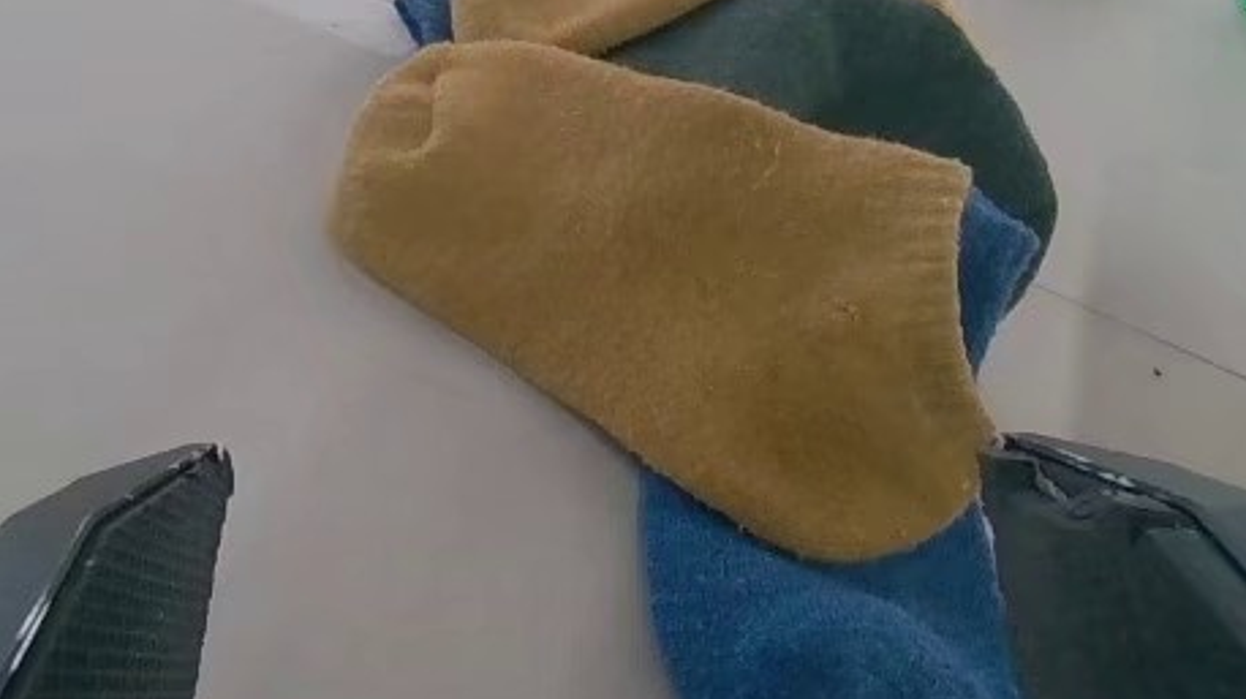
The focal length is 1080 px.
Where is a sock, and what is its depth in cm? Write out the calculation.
Pixel: (719, 276)
Endpoints: (338, 195), (973, 388)
Size in pixels = √((973 - 338)² + (388 - 195)²) = 664 px
Physical size ≈ 14.6 cm
Distance from the camera = focal length × physical size / size in pixels = 1080 × 14.6 / 664 = 23.7 cm
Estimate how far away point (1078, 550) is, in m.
0.081
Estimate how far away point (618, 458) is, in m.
0.230
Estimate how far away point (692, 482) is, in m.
0.218
